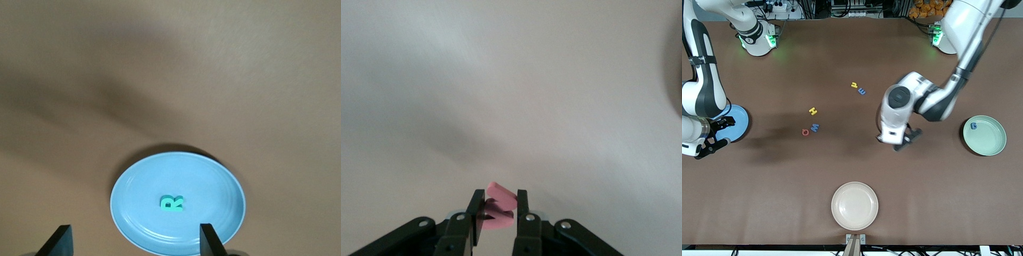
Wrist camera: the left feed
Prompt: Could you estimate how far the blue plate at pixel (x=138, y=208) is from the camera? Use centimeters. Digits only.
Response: 36.6

